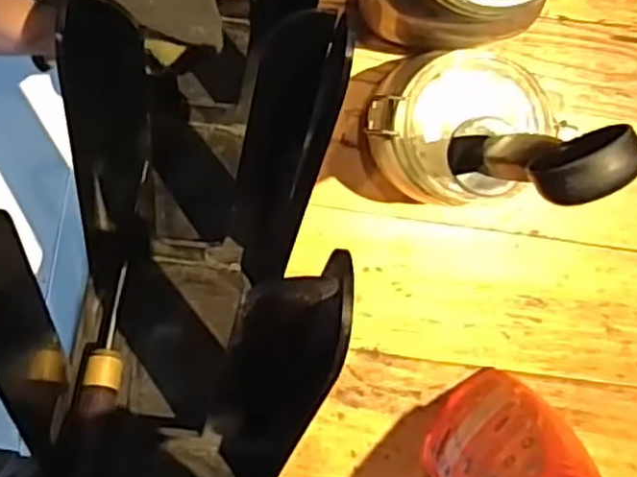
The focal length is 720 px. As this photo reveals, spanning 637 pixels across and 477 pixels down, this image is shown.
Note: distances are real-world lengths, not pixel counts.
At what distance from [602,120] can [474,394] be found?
222mm

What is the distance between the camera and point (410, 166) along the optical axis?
1.451ft

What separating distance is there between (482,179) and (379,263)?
0.136 meters

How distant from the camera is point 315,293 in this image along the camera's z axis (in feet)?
0.671

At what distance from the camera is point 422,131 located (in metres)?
0.436

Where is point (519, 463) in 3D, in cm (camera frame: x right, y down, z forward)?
(11.7, 12.9, 46.8)

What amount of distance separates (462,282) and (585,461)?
0.460ft

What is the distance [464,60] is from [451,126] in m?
0.040

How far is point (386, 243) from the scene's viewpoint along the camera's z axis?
546 mm

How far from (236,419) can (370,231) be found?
217 mm

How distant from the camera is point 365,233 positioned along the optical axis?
1.780ft

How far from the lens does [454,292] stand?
558mm

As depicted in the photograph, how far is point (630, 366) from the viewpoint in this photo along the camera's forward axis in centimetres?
58.1

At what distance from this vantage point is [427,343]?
0.561 metres

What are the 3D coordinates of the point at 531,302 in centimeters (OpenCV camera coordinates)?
(15.6, 4.4, 56.5)

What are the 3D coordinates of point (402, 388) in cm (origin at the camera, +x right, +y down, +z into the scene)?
(5.9, 10.6, 56.3)

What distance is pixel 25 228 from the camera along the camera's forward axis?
0.471m
